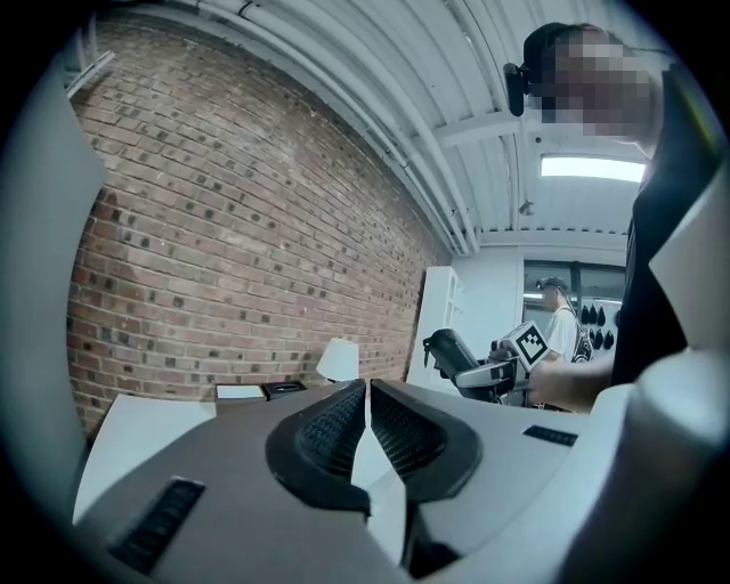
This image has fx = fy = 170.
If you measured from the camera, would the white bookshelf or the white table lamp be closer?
white table lamp
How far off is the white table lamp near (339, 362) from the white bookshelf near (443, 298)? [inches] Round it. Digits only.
51
